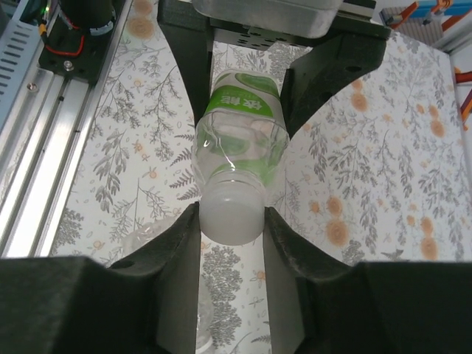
(1) Quick one: is the bottle near (240,136) under 100 mm wide? Return JSON.
Solution: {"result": true}
(2) How much distance separates the camera from the bottle near (240,136)? Answer in millimetres. Return JSON.
Solution: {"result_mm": 161}
